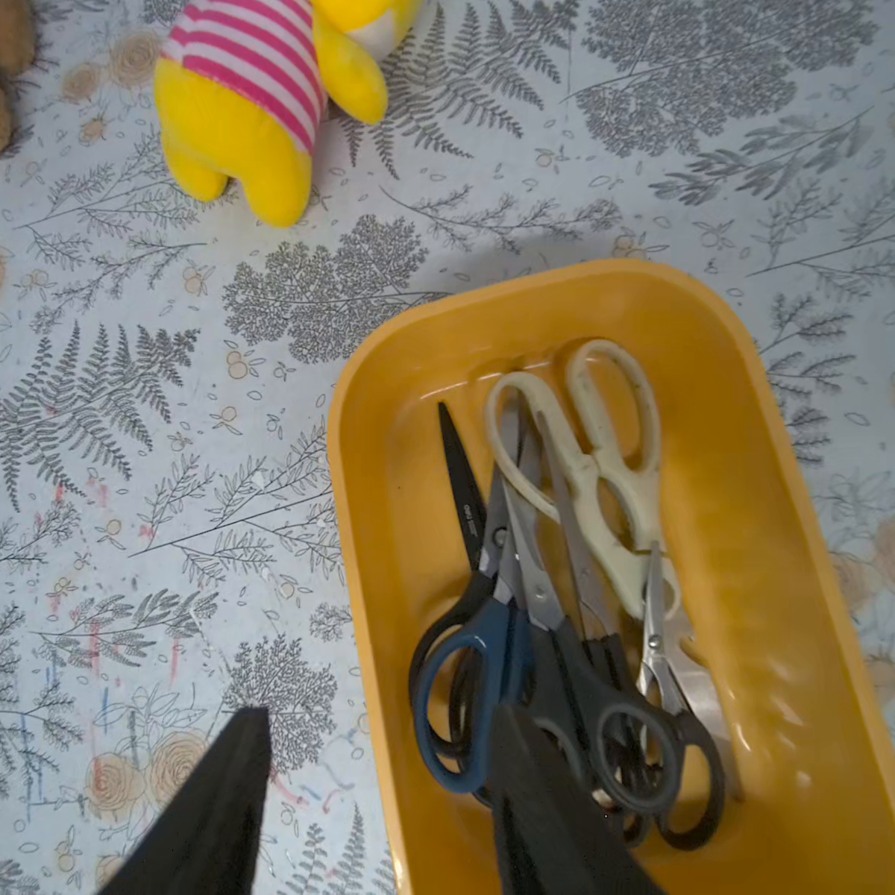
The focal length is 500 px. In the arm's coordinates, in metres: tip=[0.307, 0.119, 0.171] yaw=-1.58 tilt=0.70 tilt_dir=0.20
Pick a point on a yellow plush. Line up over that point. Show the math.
Yellow plush: at (253, 63)
Going straight down, the gripper lands at: (431, 638)
Gap right in the picture ≈ -0.072 m
Gap up in the picture ≈ 0.236 m
Picture right, in the arm's axes = (cos(yaw), sin(yaw)) = (cos(-1.58), sin(-1.58)) = (-0.009, -1.000)
Picture up, in the arm's axes = (-sin(yaw), cos(yaw)) = (1.000, -0.009)
Move = gap right × picture right + gap up × picture up = -0.072 × (-0.009, -1.000) + 0.236 × (1.000, -0.009) = (0.237, 0.070) m
New position = tip + move = (0.307, 0.119) + (0.237, 0.070) = (0.544, 0.189) m
Length of the move = √(0.237² + 0.070²) = 0.247 m
Lined up before moving (within 0.02 m)? 0.247 ≥ 0.02, so no
